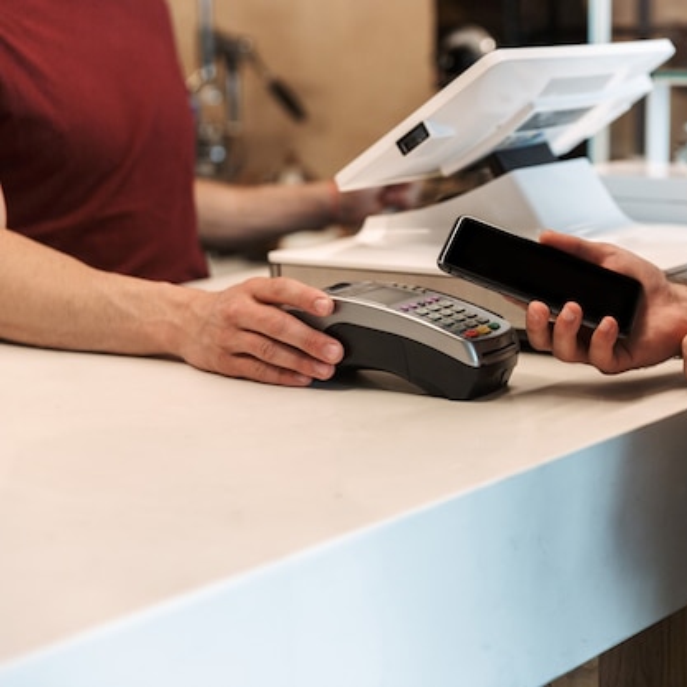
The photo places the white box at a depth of 211cm.
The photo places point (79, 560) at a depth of 141cm.
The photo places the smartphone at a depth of 177cm.
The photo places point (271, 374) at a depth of 179cm.
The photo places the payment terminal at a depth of 173cm.
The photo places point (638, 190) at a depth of 215cm.
